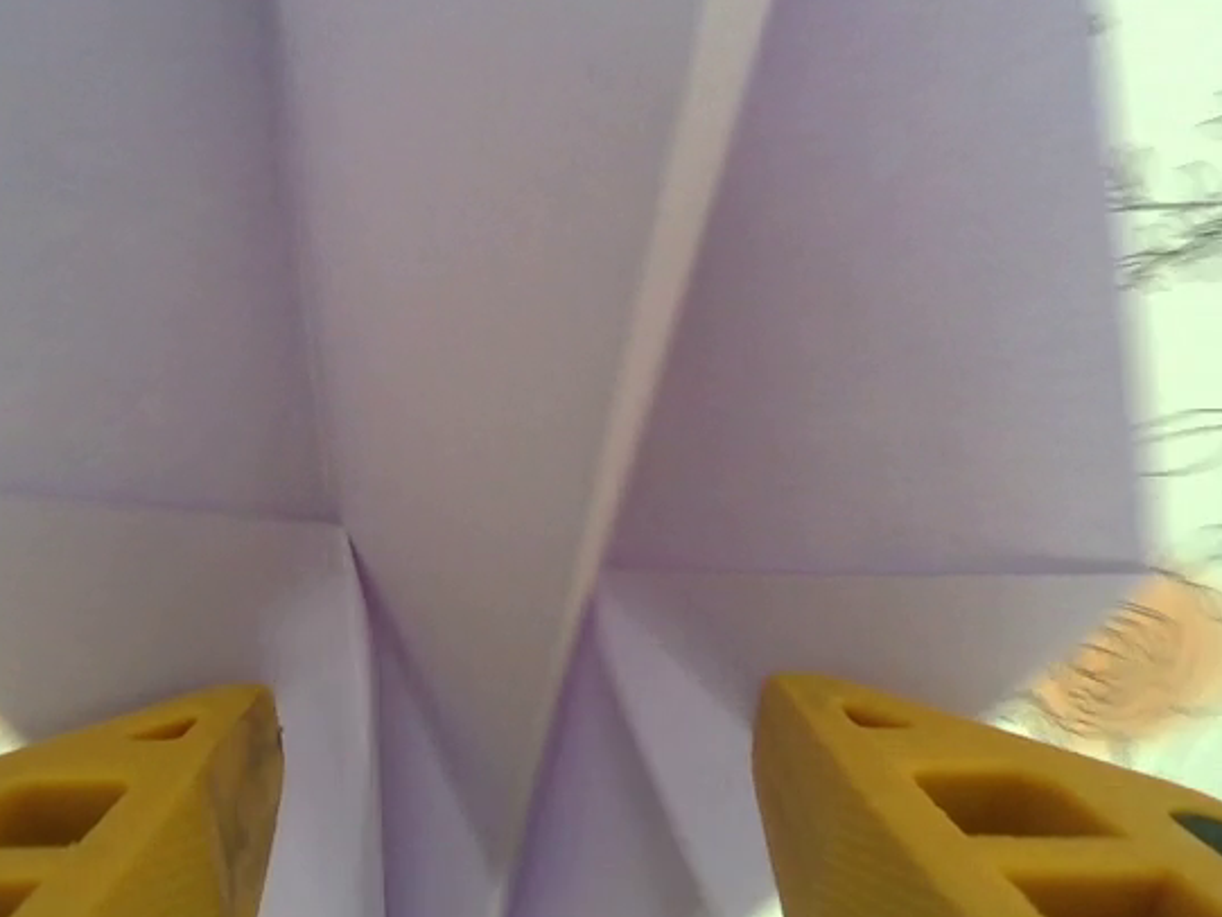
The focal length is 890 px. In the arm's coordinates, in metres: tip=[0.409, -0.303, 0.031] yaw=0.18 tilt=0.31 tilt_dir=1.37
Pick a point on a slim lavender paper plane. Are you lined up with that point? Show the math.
Slim lavender paper plane: pixel (269, 287)
Spot straight below the gripper: (505, 674)
Offset right in the image ~ -0.024 m
Offset up in the image ~ 0.046 m
Image right, in the arm's axes = (cos(yaw), sin(yaw)) = (cos(0.18), sin(0.18)) = (0.984, 0.179)
Image up, in the arm's axes = (-sin(yaw), cos(yaw)) = (-0.179, 0.984)
Move = offset right * image right + offset up * image up = -0.024 * (0.984, 0.179) + 0.046 * (-0.179, 0.984) = (-0.032, 0.041) m
New position = tip + move = (0.409, -0.303) + (-0.032, 0.041) = (0.377, -0.262) m
Length of the move = sqrt((-0.032)**2 + 0.041**2) = 0.052 m
Lined up (within 0.02 m)? 0.052 >= 0.02, so no
